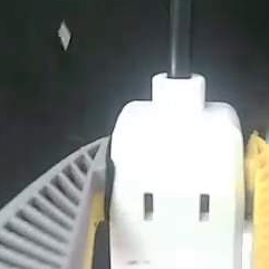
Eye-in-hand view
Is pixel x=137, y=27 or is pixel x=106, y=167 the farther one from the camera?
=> Pixel x=137, y=27.
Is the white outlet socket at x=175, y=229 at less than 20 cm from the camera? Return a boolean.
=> True
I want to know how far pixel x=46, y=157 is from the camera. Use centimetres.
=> 22.2 cm.
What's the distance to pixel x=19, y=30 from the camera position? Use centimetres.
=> 20.7 cm.
